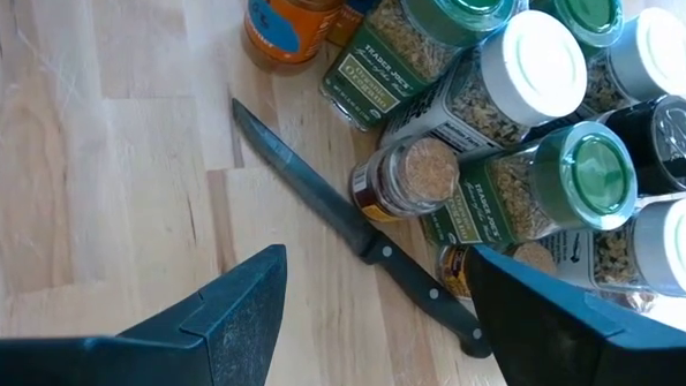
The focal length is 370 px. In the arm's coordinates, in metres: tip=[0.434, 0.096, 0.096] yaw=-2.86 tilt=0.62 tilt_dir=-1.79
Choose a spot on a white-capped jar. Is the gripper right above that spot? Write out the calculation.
White-capped jar: pixel (512, 89)
Spot straight below the gripper: (300, 259)
Offset right in the image ≈ 0.058 m
Offset up in the image ≈ 0.063 m
Image right, in the arm's axes = (cos(yaw), sin(yaw)) = (cos(-2.86), sin(-2.86)) = (-0.961, -0.278)
Image up, in the arm's axes = (-sin(yaw), cos(yaw)) = (0.278, -0.961)
Move = offset right * image right + offset up * image up = 0.058 * (-0.961, -0.278) + 0.063 * (0.278, -0.961) = (-0.038, -0.077) m
New position = tip + move = (0.434, 0.096) + (-0.038, -0.077) = (0.396, 0.019) m
Length of the move = sqrt((-0.038)^2 + (-0.077)^2) = 0.086 m
Lined up (within 0.02 m)? 0.086 >= 0.02, so no
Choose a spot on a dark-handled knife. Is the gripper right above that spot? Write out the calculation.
Dark-handled knife: pixel (374, 247)
Spot straight below the gripper: (300, 259)
Offset right in the image ≈ 0.041 m
Offset up in the image ≈ 0.007 m
Image right, in the arm's axes = (cos(yaw), sin(yaw)) = (cos(-2.86), sin(-2.86)) = (-0.961, -0.278)
Image up, in the arm's axes = (-sin(yaw), cos(yaw)) = (0.278, -0.961)
Move = offset right * image right + offset up * image up = 0.041 * (-0.961, -0.278) + 0.007 * (0.278, -0.961) = (-0.037, -0.018) m
New position = tip + move = (0.434, 0.096) + (-0.037, -0.018) = (0.397, 0.078) m
Length of the move = sqrt((-0.037)^2 + (-0.018)^2) = 0.041 m
Lined up (within 0.02 m)? 0.041 >= 0.02, so no
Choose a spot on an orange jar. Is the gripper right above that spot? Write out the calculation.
Orange jar: pixel (292, 15)
Spot straight below the gripper: (300, 259)
Offset right in the image ≈ -0.018 m
Offset up in the image ≈ 0.110 m
Image right, in the arm's axes = (cos(yaw), sin(yaw)) = (cos(-2.86), sin(-2.86)) = (-0.961, -0.278)
Image up, in the arm's axes = (-sin(yaw), cos(yaw)) = (0.278, -0.961)
Move = offset right * image right + offset up * image up = -0.018 * (-0.961, -0.278) + 0.110 * (0.278, -0.961) = (0.048, -0.101) m
New position = tip + move = (0.434, 0.096) + (0.048, -0.101) = (0.482, -0.005) m
Length of the move = sqrt(0.048^2 + (-0.101)^2) = 0.112 m
Lined up (within 0.02 m)? 0.112 >= 0.02, so no
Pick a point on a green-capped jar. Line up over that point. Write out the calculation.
Green-capped jar: pixel (427, 22)
Spot straight below the gripper: (300, 259)
Offset right in the image ≈ 0.026 m
Offset up in the image ≈ 0.089 m
Image right, in the arm's axes = (cos(yaw), sin(yaw)) = (cos(-2.86), sin(-2.86)) = (-0.961, -0.278)
Image up, in the arm's axes = (-sin(yaw), cos(yaw)) = (0.278, -0.961)
Move = offset right * image right + offset up * image up = 0.026 * (-0.961, -0.278) + 0.089 * (0.278, -0.961) = (0.000, -0.093) m
New position = tip + move = (0.434, 0.096) + (0.000, -0.093) = (0.434, 0.003) m
Length of the move = sqrt(0.000^2 + (-0.093)^2) = 0.093 m
Already lined up (within 0.02 m)? 0.093 >= 0.02, so no
